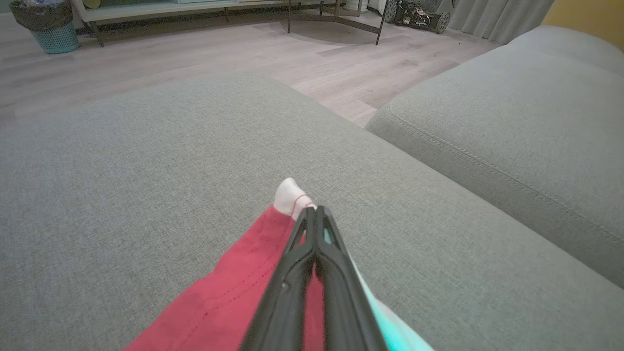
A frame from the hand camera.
How far is the garment at (219, 307) from where the picture was taken?
A: 16.7 cm B: 10.0 cm
Answer: B
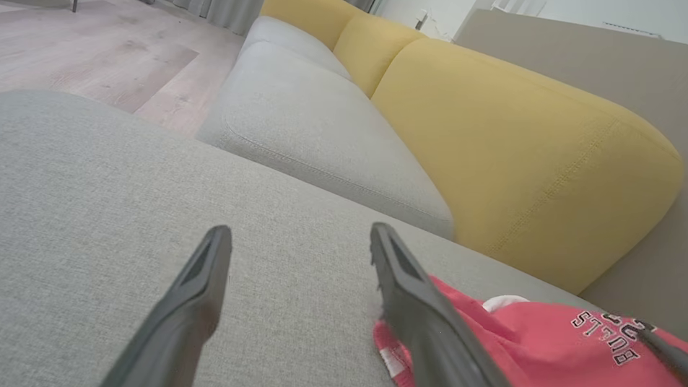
How far is the point at (476, 92) from where the picture was taken?
A: 100.6 cm B: 46.8 cm
Answer: A
